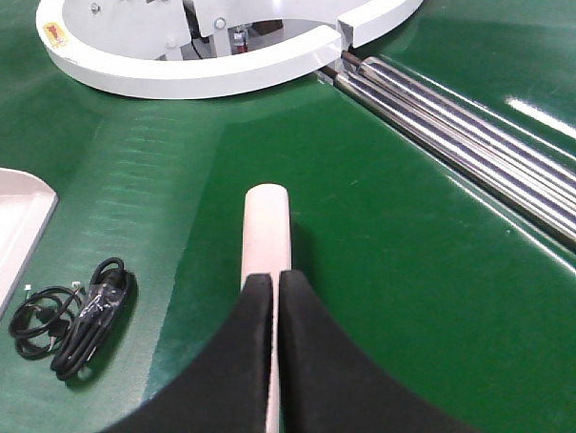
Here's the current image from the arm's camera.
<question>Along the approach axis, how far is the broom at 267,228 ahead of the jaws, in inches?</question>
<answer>Approximately 9.4 inches</answer>
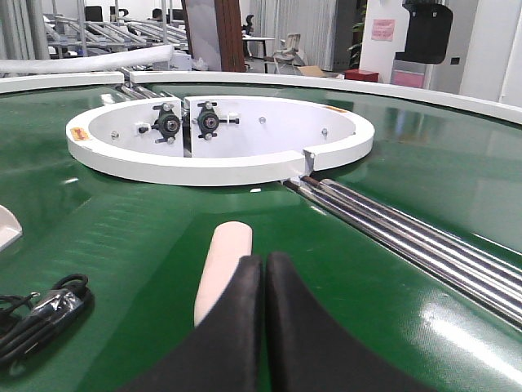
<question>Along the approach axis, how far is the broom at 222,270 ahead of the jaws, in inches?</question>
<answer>Approximately 7.0 inches</answer>
